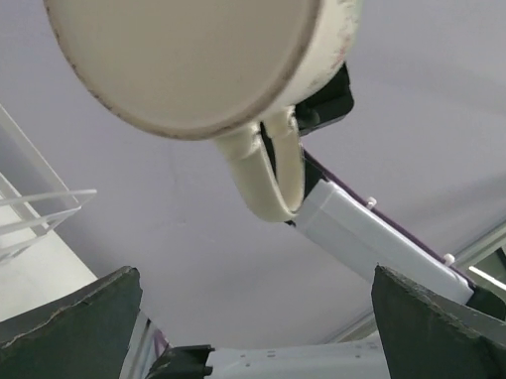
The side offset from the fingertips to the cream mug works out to 2.3 centimetres to the left.
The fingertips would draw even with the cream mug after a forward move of 4.0 centimetres.
